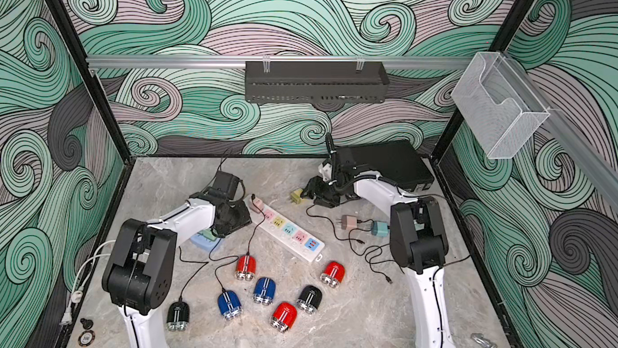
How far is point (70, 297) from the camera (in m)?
0.918
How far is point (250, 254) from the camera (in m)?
0.965
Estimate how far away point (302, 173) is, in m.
1.190
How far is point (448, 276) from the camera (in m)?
0.931
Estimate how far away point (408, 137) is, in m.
1.224
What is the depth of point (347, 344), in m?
0.817
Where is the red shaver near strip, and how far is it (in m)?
(246, 265), 0.919 m
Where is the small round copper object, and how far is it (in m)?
(86, 338), 0.821 m
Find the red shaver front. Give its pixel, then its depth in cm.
(285, 315), 82.9 cm
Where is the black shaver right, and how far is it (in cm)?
(309, 297), 86.0 cm
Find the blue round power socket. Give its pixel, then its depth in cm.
(201, 242), 97.2 cm
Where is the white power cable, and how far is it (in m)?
(76, 297), 0.918 m
